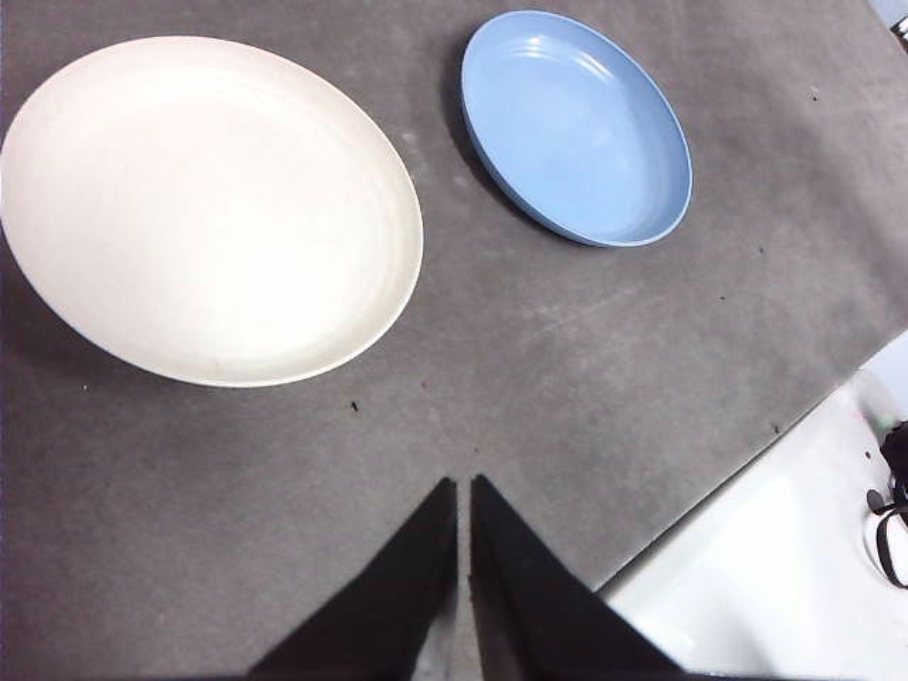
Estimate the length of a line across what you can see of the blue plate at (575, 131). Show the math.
Real span ≈ 20.2 cm
Edge pixels: (476, 32), (671, 228)
Span in pixels = √((671 − 476)² + (228 − 32)²) = 276 px
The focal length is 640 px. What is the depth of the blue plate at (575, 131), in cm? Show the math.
Distance = focal length × real span ÷ span in pixels = 640 × 20.2 ÷ 276 = 46.8 cm
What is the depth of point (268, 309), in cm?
33.6
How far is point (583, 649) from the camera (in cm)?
7.0
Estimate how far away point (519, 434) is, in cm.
38.5
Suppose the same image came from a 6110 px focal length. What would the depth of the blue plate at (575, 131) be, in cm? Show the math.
Distance = focal length × real span ÷ span in pixels = 6110 × 20.2 ÷ 276 = 447.2 cm
